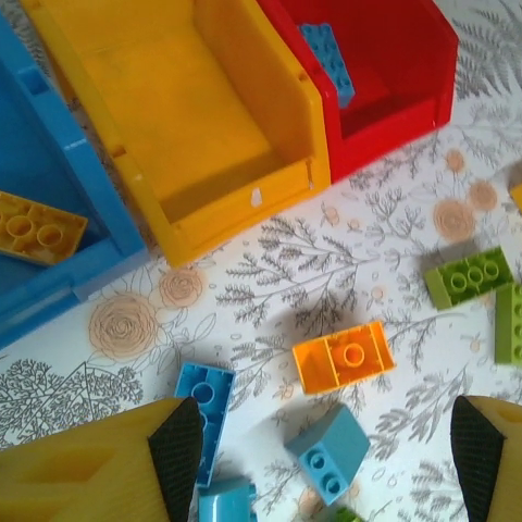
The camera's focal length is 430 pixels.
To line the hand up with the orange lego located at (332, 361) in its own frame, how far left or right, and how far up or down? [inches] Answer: Right by 0.2 inches, then down by 3.6 inches.
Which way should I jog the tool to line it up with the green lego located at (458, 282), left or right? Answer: Right.
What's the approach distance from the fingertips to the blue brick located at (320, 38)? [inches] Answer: 11.9 inches.
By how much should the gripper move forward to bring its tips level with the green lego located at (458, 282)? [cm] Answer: 21.2 centimeters.
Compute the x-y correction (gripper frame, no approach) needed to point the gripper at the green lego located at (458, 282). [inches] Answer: Right by 4.1 inches, then down by 3.2 inches.
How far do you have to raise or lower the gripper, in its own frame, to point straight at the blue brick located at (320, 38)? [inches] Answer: Up by 3.3 inches.
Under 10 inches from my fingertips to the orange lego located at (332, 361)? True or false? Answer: True.
